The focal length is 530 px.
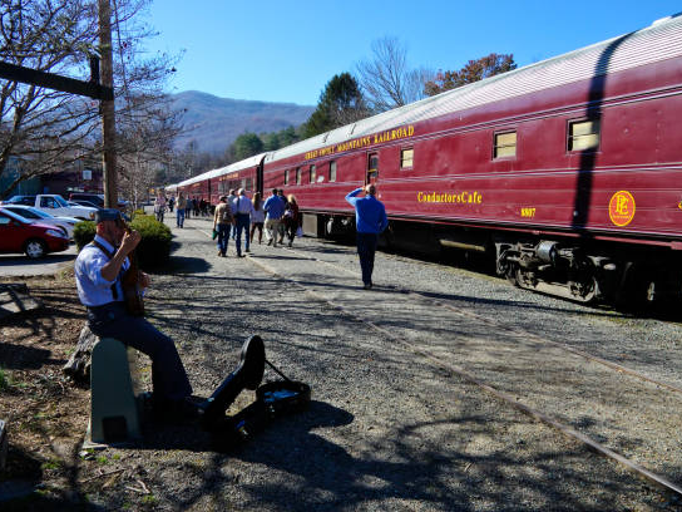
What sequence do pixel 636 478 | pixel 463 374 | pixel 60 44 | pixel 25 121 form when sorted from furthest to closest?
pixel 25 121 > pixel 60 44 > pixel 463 374 > pixel 636 478

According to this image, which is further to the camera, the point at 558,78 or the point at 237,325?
the point at 558,78

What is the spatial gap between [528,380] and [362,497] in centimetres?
251

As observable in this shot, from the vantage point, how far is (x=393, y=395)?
4617 millimetres

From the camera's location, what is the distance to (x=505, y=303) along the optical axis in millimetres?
8601

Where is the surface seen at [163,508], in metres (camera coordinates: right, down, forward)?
(-0.99, 1.41, 3.01)

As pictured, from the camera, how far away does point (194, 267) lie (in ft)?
39.5

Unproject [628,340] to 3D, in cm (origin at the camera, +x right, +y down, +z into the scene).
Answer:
(358, 105, 654)

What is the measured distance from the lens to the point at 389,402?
448cm

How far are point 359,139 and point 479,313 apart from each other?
9.11 metres

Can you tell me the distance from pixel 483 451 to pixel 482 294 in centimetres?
592

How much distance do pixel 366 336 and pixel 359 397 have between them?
1.83 meters

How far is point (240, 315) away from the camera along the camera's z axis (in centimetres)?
743

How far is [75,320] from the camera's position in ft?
23.8

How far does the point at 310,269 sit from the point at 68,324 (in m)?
5.68

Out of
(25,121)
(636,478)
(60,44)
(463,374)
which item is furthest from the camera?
(25,121)

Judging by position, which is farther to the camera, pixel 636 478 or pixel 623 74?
pixel 623 74

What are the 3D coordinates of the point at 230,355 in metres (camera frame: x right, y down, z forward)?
(-1.18, 1.06, 5.71)

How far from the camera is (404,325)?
697cm

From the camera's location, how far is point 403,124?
44.0 ft

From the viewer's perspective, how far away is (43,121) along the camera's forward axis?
8.28 metres

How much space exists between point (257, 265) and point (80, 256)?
28.0 feet

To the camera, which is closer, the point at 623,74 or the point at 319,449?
the point at 319,449
